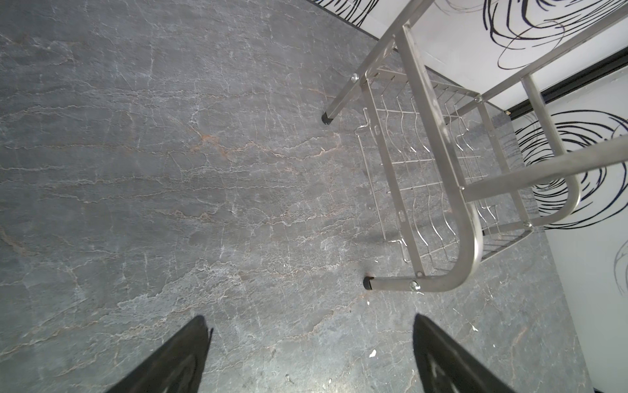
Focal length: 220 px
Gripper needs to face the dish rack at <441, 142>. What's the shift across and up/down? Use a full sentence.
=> Aiming the tool tip at the dish rack at <441, 142> without moving forward requires 109 mm to the right and 45 mm up.
